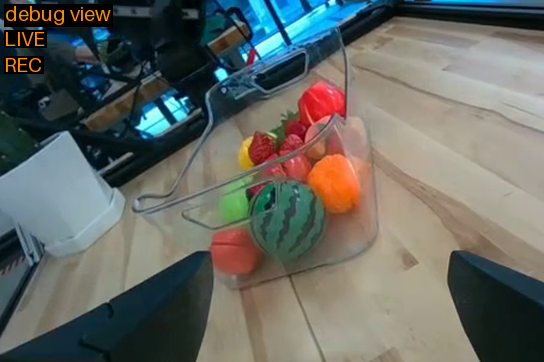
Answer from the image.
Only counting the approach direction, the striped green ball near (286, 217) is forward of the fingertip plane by 6.7 inches.
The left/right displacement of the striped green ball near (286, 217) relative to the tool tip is 1.0 inches to the left.
